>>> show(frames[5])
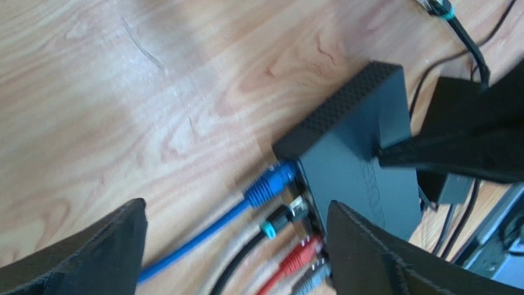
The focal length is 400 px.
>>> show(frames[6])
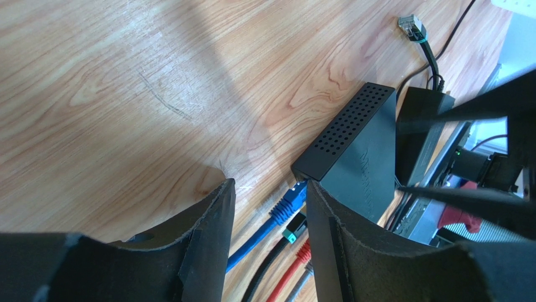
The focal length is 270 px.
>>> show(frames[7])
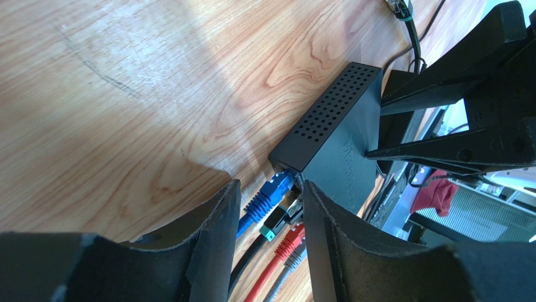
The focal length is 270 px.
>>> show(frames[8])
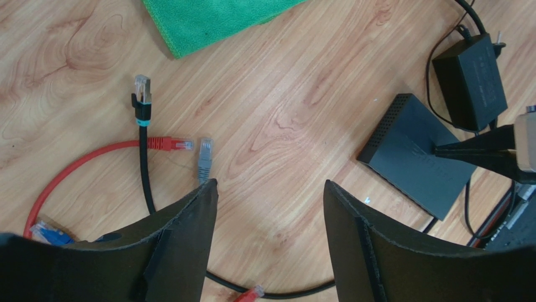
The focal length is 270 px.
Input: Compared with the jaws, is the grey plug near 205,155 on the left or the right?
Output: left
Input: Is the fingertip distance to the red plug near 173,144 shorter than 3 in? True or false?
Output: false
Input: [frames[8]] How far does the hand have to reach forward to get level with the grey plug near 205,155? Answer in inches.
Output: 3.7 in
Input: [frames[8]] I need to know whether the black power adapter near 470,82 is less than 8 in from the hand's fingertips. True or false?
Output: false
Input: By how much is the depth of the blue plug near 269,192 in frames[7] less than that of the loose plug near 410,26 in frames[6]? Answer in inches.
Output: 2.6 in
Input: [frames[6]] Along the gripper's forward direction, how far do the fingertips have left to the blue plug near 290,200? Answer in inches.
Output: 0.3 in
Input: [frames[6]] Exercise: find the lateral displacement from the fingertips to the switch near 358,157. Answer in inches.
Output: 2.6 in to the right
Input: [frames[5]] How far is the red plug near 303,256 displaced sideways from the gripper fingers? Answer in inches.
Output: 1.8 in to the right
